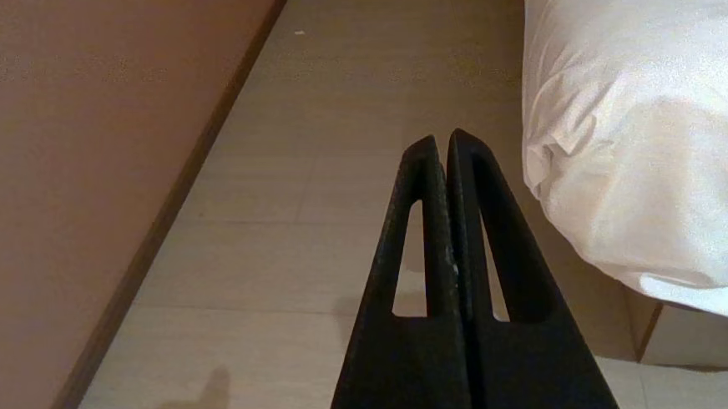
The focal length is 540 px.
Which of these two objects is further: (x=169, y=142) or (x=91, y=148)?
(x=169, y=142)

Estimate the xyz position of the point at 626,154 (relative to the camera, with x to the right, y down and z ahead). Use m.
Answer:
(0.221, -0.042, 0.445)

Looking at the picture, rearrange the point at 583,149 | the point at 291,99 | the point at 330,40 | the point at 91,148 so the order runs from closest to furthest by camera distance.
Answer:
the point at 583,149, the point at 91,148, the point at 291,99, the point at 330,40

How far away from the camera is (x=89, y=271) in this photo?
914 mm

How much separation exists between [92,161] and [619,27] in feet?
2.672

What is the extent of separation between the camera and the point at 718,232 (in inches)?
18.22

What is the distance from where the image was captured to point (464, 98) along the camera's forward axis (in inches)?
47.51

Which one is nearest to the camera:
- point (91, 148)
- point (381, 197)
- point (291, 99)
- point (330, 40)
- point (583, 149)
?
point (583, 149)

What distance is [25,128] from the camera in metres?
0.788

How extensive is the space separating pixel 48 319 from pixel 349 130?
65.6 centimetres

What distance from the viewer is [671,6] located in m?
0.430

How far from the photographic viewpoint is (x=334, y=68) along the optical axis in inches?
53.50

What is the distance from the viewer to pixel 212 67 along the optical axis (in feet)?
4.106

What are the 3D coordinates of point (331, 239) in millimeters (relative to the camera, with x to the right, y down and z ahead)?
(-59, 65, 1021)

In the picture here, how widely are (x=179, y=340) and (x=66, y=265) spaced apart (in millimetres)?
214

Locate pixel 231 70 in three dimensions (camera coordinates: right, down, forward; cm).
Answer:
(-32.3, -32.9, 133.6)

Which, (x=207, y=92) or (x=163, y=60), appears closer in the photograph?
(x=163, y=60)

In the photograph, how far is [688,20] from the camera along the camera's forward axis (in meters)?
0.418

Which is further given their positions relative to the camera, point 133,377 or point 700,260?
point 133,377

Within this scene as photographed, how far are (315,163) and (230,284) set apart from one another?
0.310m

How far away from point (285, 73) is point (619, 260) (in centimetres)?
103.2

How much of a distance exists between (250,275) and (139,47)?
46.7 cm

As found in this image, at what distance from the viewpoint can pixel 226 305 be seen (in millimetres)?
971
